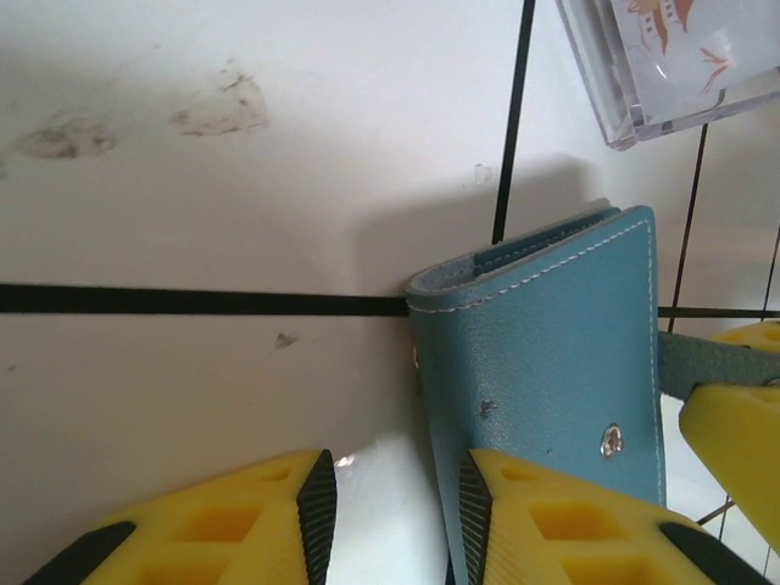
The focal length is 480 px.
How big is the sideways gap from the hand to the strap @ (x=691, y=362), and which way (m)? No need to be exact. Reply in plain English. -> The lateral shift required before the jaws line up with the strap @ (x=691, y=362) is 0.08 m right.
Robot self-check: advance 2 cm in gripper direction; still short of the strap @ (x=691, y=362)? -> Yes.
